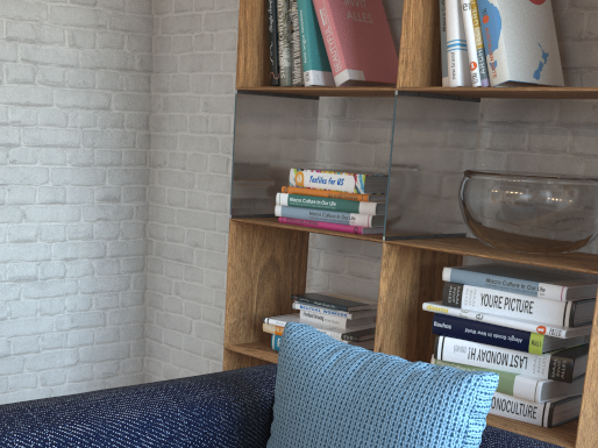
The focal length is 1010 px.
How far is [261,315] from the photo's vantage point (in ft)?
11.3

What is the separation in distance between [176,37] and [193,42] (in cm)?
11

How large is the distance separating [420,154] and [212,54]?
1.36m

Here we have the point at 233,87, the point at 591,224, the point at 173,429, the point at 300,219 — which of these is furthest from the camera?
the point at 233,87

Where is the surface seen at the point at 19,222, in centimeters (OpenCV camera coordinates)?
(-108, -1, 391)

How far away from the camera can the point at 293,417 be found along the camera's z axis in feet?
6.73

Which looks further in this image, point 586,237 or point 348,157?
point 348,157

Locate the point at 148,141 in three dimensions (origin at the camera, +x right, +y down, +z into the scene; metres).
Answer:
(-0.63, -0.34, 4.30)

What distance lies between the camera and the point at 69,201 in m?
4.06

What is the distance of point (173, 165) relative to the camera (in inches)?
166

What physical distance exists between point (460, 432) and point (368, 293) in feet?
5.36

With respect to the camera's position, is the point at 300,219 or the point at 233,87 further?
the point at 233,87

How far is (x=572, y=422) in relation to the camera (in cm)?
265

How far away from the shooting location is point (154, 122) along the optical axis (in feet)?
14.1

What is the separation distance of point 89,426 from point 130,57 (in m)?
2.48

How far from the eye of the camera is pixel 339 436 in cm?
195

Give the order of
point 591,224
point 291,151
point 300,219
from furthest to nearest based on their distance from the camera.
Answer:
1. point 291,151
2. point 300,219
3. point 591,224

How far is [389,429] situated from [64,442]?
0.63m

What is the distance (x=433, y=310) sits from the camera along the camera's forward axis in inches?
110

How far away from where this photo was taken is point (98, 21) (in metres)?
4.09

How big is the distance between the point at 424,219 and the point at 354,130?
64 centimetres

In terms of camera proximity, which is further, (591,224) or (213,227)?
(213,227)

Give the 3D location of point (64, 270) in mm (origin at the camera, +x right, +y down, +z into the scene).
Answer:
(-943, 183, 4068)
